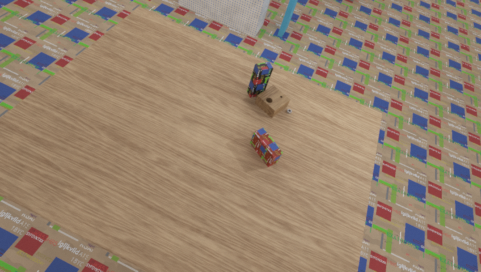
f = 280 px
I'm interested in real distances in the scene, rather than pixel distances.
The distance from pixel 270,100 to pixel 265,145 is 21.9 centimetres.
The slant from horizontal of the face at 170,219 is 0 degrees.
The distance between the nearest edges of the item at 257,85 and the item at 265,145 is 17.7 centimetres.
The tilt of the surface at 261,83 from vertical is 0 degrees.
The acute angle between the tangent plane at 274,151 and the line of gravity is 90 degrees.
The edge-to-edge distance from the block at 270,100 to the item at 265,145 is 10.6 centimetres.
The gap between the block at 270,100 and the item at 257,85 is 0.7 centimetres.
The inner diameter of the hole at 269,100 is 2.4 centimetres.
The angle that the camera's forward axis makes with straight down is 35 degrees.
